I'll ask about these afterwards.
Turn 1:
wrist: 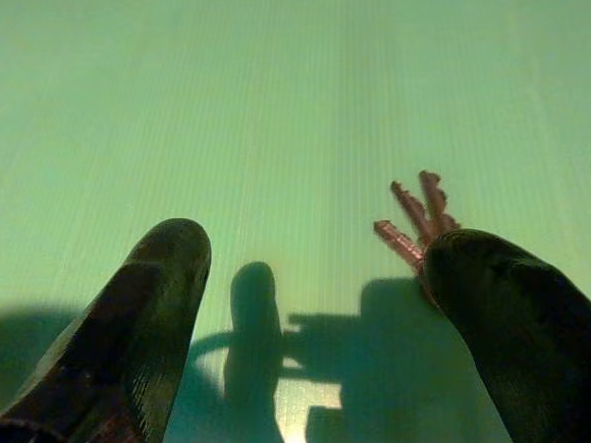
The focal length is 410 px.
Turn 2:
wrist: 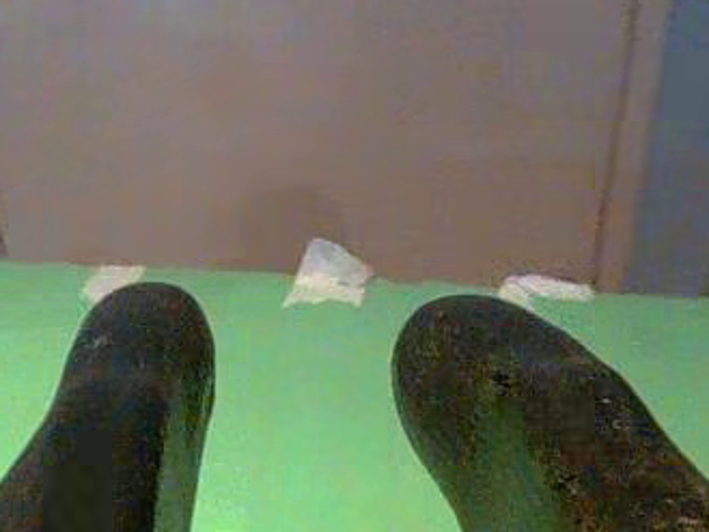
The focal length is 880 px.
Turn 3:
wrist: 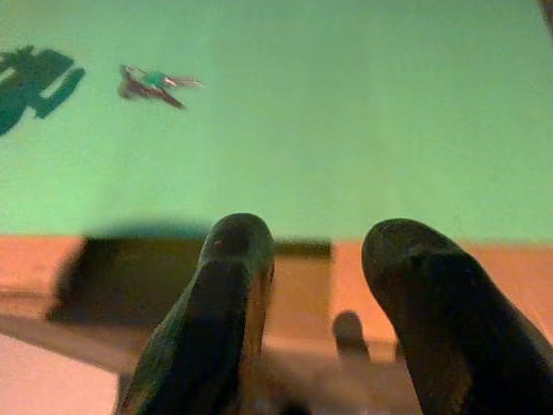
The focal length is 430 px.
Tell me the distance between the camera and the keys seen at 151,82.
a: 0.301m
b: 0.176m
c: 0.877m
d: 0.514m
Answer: a
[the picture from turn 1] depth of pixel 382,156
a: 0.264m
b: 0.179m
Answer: b
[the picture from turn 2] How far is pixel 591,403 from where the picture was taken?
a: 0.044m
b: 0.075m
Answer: b
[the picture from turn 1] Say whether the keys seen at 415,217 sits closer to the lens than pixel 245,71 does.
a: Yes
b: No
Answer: a
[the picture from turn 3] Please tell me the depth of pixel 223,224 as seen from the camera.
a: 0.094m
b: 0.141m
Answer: a
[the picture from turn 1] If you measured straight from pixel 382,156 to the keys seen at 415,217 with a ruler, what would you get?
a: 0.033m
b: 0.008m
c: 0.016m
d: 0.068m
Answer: a
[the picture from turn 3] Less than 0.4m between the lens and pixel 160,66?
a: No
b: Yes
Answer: b
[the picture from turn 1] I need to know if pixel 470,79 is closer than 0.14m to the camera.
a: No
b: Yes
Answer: a
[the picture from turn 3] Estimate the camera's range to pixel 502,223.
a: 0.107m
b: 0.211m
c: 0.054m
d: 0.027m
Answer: b
